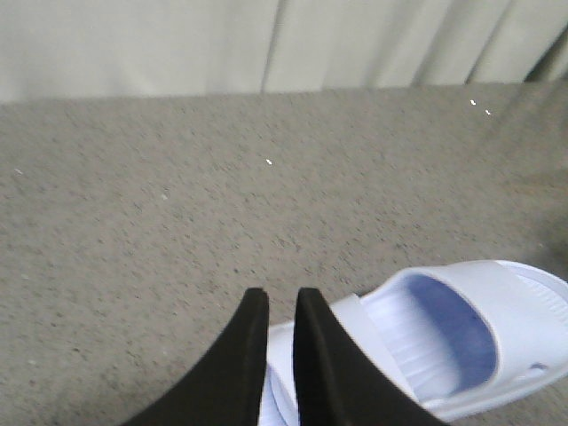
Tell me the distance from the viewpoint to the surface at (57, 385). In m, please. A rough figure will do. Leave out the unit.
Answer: 0.27
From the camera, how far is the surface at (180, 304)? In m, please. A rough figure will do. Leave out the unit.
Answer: 0.33
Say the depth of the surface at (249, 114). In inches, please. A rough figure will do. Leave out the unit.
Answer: 20
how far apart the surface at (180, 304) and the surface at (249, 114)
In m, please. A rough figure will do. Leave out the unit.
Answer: 0.26
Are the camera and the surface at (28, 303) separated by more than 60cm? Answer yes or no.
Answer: no
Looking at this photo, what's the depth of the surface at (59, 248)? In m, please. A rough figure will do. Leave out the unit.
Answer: 0.33
